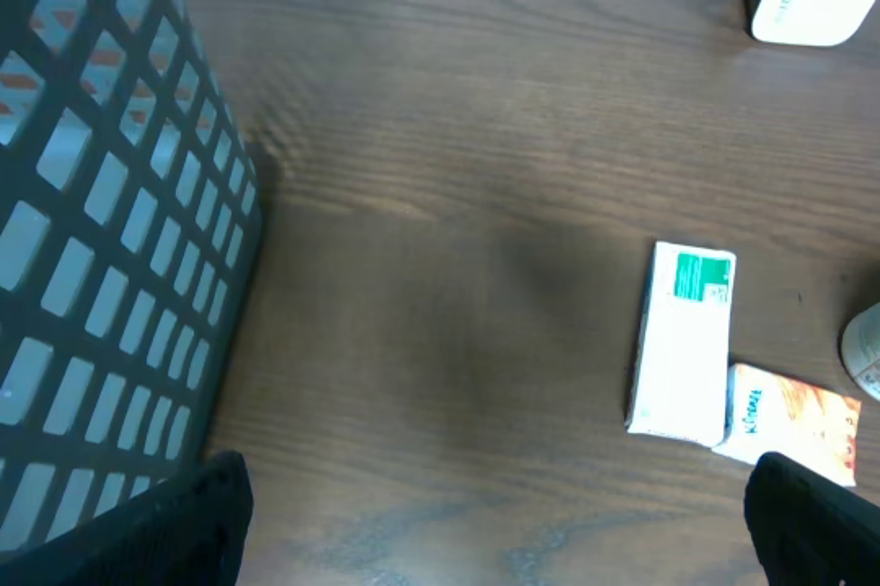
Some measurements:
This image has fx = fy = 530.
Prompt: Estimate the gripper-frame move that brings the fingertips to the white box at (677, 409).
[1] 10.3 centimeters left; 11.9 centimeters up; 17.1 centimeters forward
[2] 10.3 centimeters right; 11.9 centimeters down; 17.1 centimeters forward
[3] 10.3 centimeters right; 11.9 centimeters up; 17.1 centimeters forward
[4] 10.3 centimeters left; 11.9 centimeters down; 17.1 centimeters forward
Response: 2

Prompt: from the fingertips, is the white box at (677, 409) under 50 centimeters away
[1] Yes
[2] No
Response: 1

